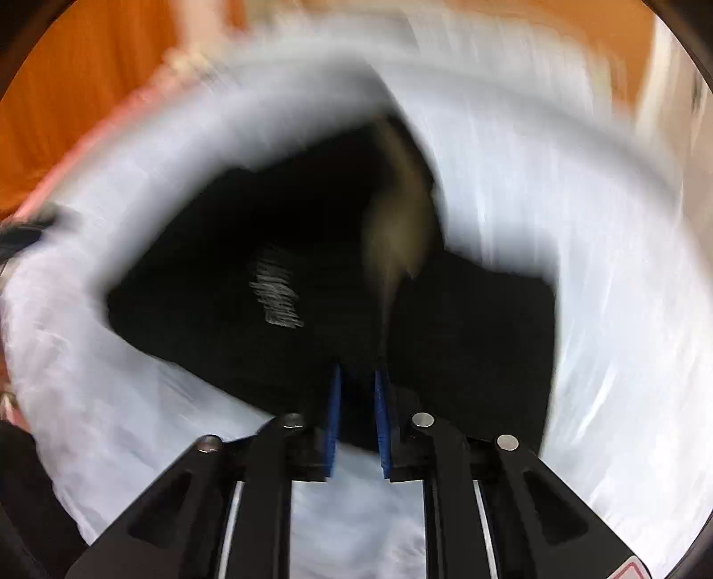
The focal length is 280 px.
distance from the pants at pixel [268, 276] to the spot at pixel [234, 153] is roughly 0.268 meters
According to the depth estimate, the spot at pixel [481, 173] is 0.301 meters from the camera.
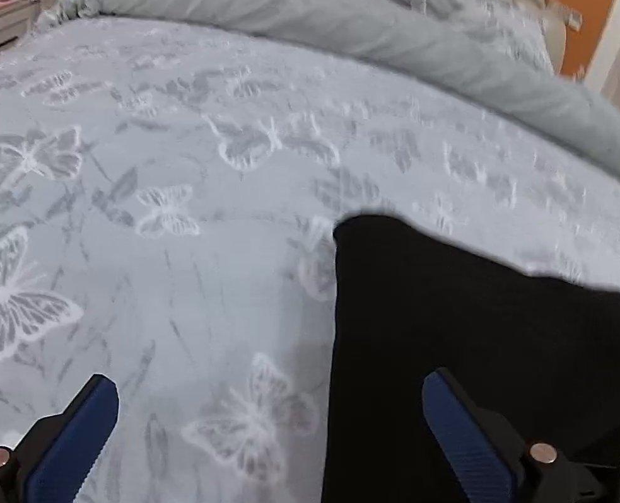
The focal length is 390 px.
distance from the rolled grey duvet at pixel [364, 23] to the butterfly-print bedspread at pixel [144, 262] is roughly 0.768 meters
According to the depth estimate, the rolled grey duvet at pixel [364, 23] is 0.766 meters from the camera.
